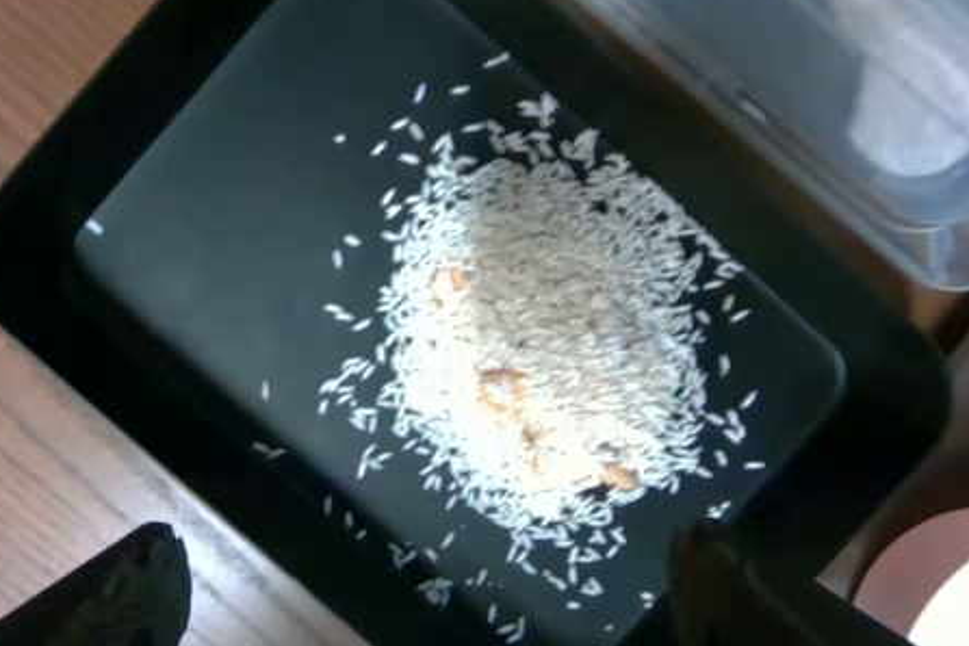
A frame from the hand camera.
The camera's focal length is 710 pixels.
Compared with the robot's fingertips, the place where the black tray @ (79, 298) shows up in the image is higher.
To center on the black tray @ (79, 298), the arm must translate left.
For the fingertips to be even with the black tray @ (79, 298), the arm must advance 16 cm.
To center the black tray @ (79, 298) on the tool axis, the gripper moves 12 cm to the left and 4 cm down.
